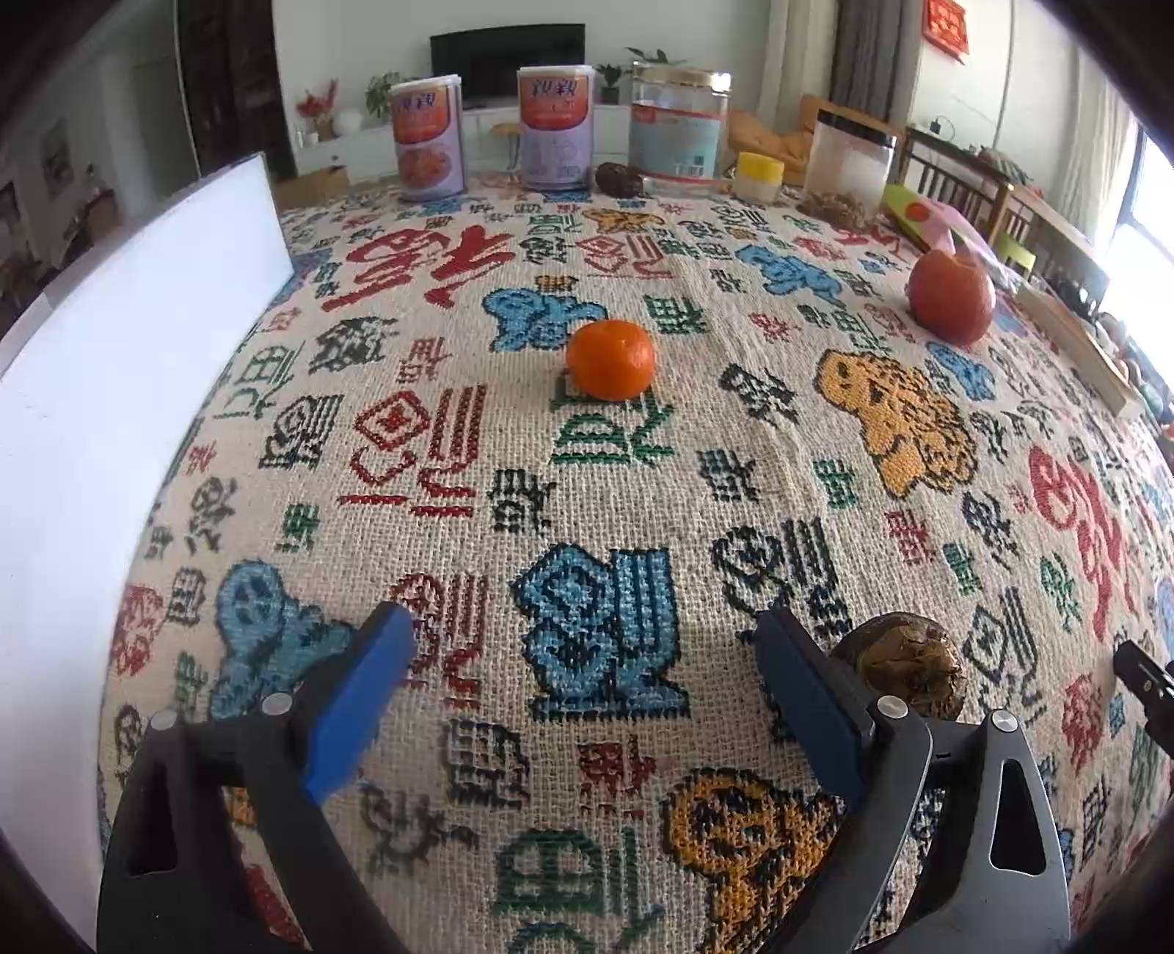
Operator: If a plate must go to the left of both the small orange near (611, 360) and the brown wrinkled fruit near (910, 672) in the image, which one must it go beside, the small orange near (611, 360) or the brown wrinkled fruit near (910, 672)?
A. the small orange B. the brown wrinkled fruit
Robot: A.
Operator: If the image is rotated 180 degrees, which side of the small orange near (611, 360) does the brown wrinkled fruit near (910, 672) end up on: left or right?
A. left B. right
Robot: A.
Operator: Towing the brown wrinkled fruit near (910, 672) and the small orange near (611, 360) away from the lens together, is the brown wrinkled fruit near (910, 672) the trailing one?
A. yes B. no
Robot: A.
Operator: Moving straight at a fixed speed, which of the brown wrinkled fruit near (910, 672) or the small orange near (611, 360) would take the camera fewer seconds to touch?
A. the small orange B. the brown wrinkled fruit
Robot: B.
